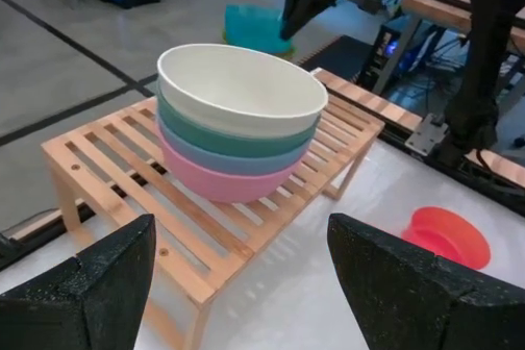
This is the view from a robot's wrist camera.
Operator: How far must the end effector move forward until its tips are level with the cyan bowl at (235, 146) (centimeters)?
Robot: 15.3 cm
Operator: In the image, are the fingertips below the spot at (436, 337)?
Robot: no
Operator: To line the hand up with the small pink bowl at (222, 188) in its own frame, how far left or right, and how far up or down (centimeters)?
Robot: left by 0.2 cm; down by 5.9 cm
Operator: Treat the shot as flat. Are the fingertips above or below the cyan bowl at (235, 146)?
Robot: below
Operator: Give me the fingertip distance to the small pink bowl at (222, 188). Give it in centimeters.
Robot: 18.6 cm
